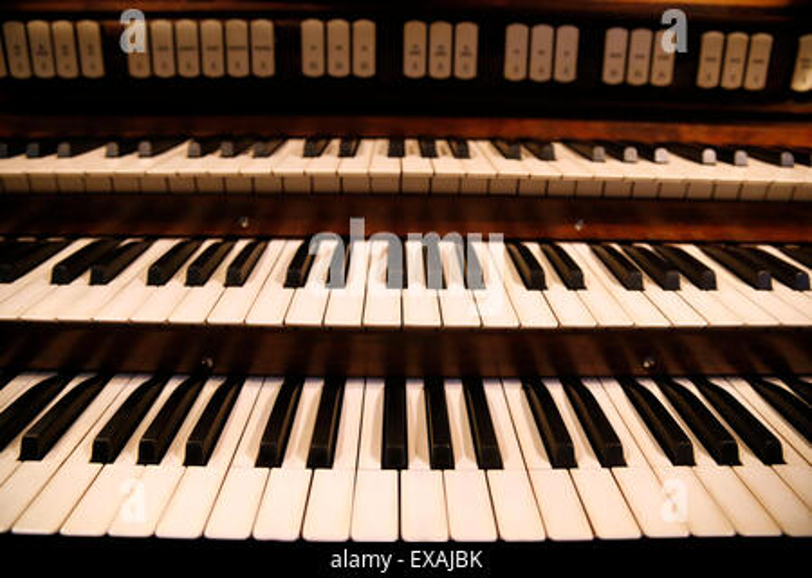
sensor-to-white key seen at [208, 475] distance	0.457 m
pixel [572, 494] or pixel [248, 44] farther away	pixel [248, 44]
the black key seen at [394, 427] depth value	0.486 m
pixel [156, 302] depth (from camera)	0.508 m
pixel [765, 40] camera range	0.598 m
